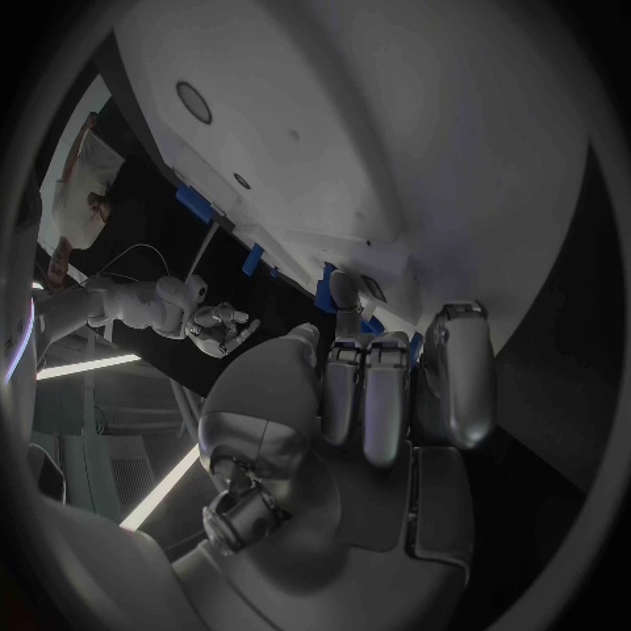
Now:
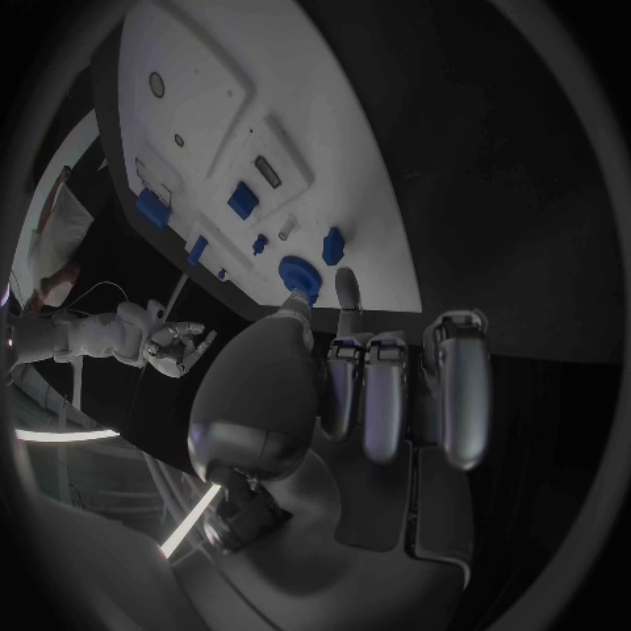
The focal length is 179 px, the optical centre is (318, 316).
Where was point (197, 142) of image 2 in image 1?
[274, 202]
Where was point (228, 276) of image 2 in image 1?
[280, 271]
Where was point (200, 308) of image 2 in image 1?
[236, 251]
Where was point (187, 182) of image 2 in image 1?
[245, 200]
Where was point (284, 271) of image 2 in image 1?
hidden
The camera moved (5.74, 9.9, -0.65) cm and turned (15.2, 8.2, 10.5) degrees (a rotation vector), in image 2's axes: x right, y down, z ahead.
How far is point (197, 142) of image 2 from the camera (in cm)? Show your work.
Match in image 1: (274, 202)
Lens distortion: too large to triangulate
Depth by eye: about 10.4 cm
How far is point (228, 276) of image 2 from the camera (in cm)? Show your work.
Match in image 1: (280, 271)
Lens distortion: too large to triangulate
Depth by eye: about 32.1 cm
